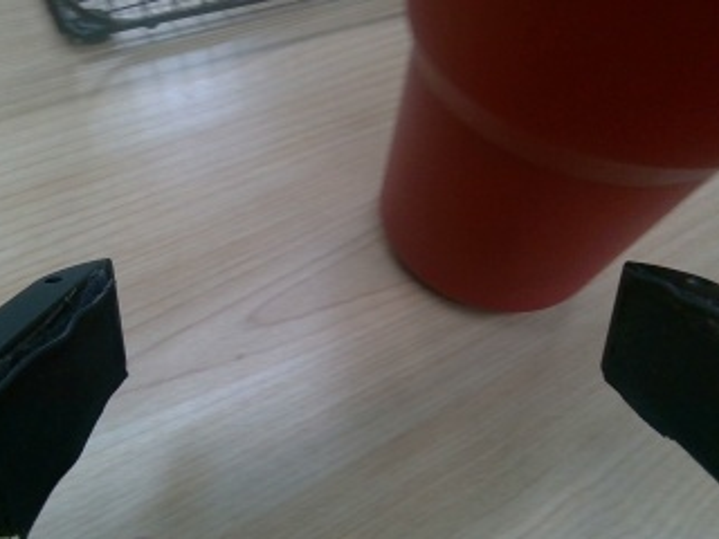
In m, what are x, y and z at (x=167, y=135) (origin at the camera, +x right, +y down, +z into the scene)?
(-0.071, -0.049, 0.174)

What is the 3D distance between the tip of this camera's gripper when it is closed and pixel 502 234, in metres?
0.038

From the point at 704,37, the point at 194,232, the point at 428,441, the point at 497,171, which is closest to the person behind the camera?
the point at 704,37

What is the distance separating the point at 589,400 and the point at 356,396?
0.065 meters

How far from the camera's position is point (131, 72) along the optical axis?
0.189m

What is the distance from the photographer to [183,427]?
12.1cm

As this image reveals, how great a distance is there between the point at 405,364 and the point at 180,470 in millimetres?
65

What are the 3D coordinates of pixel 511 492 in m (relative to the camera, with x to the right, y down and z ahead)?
(0.037, 0.056, 0.125)

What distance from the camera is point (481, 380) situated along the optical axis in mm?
140

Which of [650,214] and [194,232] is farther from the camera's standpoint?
[194,232]

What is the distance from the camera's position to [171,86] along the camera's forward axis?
0.616 feet

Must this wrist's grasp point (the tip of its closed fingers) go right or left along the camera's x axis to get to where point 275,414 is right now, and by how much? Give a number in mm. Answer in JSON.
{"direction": "left", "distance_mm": 21}

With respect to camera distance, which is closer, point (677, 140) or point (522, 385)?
point (677, 140)

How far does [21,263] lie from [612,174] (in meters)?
0.156

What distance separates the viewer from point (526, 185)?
10.6 cm

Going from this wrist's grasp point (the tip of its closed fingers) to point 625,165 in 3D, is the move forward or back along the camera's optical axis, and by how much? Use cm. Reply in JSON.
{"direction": "back", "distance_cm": 2.0}

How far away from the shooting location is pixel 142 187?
6.29 inches

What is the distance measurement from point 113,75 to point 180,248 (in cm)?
9.1

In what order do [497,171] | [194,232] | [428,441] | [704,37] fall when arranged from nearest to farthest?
[704,37] < [497,171] < [428,441] < [194,232]

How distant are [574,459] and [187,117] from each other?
0.169 meters

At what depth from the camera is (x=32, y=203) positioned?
15.0 centimetres

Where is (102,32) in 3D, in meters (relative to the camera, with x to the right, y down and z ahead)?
(-0.108, -0.099, 0.194)

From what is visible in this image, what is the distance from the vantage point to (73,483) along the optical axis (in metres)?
0.110

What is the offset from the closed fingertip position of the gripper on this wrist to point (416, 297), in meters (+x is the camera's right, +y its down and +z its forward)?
(0.018, 0.007, 0.040)

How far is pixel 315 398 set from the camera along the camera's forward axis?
0.428 feet

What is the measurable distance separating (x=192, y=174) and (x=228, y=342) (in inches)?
2.59
